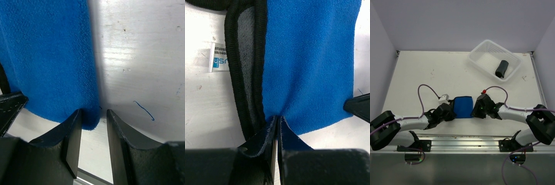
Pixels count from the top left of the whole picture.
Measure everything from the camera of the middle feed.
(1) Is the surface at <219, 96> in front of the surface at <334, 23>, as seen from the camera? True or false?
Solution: True
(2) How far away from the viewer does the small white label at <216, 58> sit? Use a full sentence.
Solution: The estimated depth of the small white label at <216, 58> from the camera is 0.125m.
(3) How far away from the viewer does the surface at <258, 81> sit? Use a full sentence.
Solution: In this image, the depth of the surface at <258, 81> is roughly 0.134m.
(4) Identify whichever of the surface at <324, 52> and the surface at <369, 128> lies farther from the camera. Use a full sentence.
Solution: Between the surface at <324, 52> and the surface at <369, 128>, the more distant from the lens is the surface at <369, 128>.
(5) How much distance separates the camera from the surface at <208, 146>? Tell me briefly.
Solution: The surface at <208, 146> lies at roughly 0.130m from the camera.
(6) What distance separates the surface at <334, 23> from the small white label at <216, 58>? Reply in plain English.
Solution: Straight-line distance, the surface at <334, 23> to the small white label at <216, 58>: 0.131m.
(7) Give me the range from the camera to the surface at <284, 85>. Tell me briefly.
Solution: From the lens, the surface at <284, 85> is about 0.148m away.
